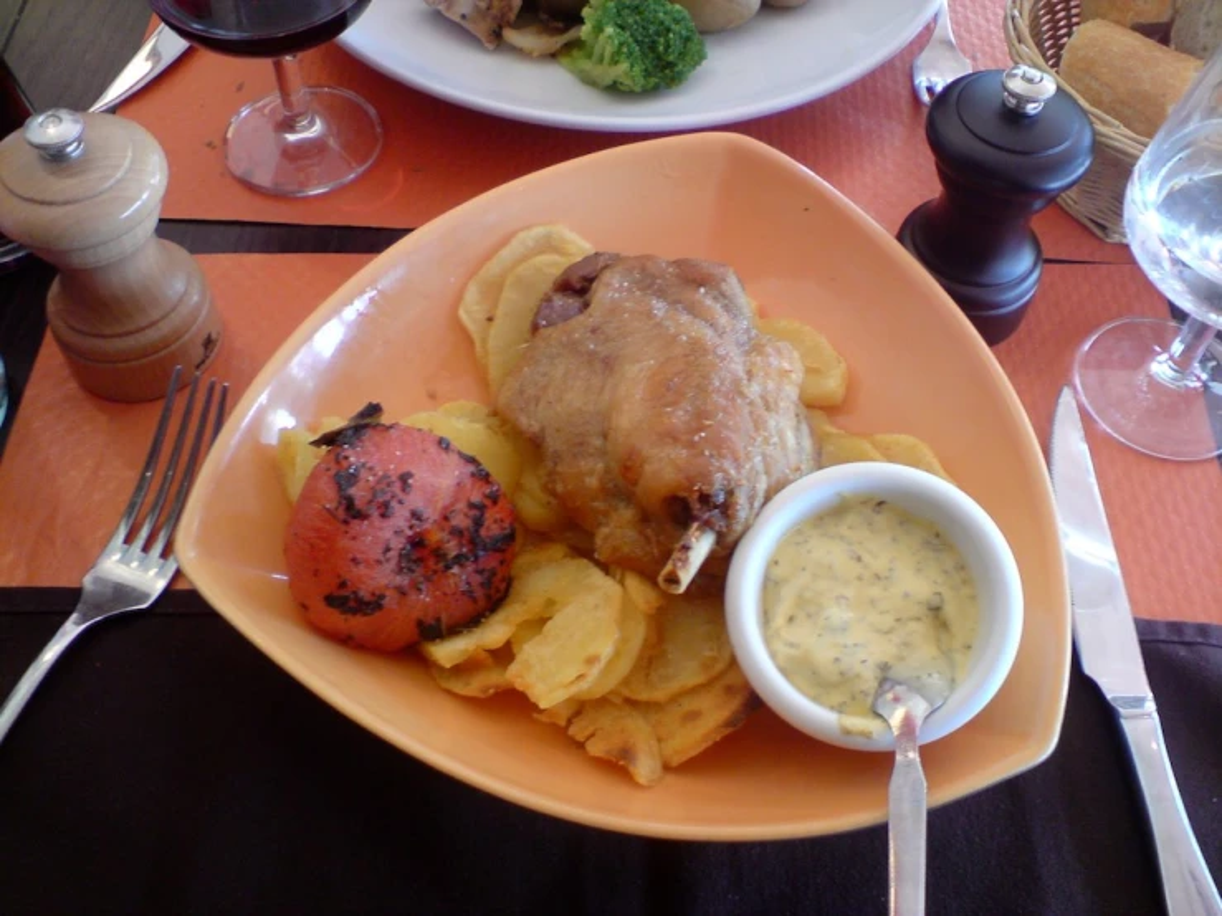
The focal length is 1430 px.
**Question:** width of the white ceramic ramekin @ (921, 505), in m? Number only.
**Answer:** 0.089

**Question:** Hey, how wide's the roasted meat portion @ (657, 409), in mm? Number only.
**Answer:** 89

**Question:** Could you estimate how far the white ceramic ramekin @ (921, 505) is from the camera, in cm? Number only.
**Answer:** 44.4

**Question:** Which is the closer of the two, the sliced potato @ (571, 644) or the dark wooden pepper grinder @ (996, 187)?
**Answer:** sliced potato

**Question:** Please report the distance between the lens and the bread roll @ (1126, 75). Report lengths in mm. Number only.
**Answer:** 576

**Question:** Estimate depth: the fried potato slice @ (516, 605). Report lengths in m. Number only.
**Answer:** 0.462

